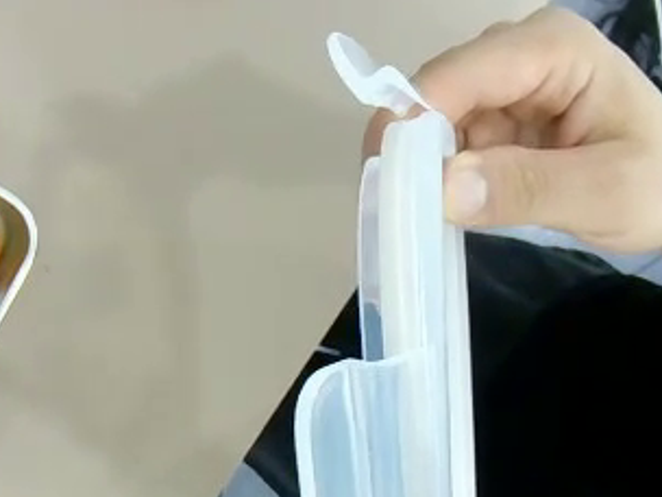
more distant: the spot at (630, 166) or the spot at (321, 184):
the spot at (321, 184)
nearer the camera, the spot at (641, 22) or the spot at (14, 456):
the spot at (14, 456)
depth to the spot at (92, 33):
470 mm
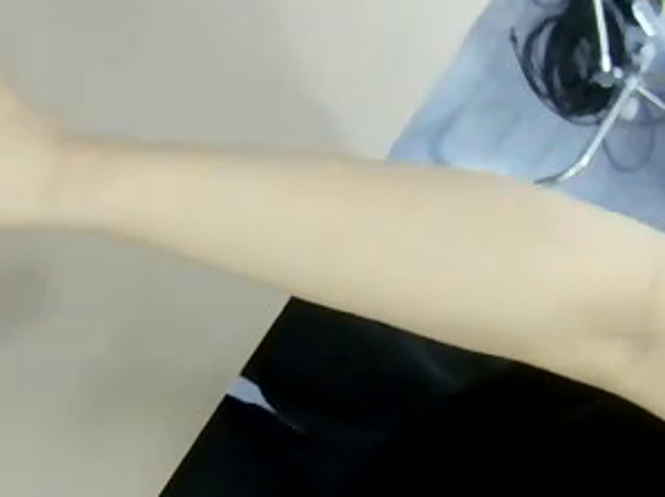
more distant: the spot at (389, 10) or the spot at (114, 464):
the spot at (389, 10)
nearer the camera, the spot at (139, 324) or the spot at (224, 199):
the spot at (224, 199)
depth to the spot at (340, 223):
334 mm
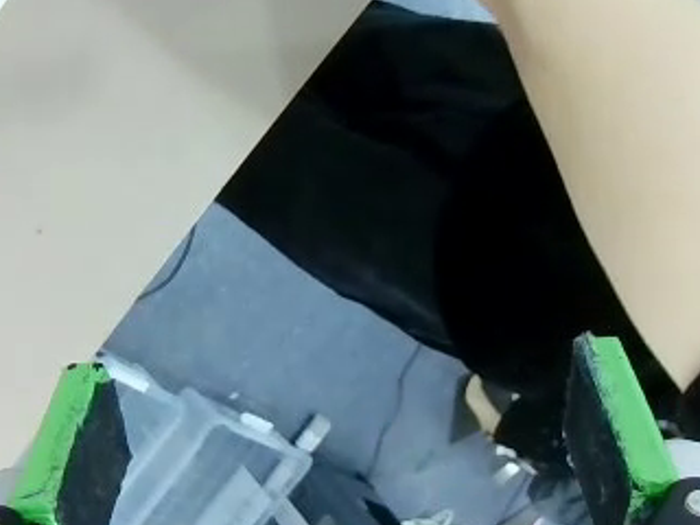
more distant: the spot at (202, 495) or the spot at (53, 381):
the spot at (202, 495)
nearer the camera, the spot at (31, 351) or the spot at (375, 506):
the spot at (31, 351)
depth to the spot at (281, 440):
1958 mm
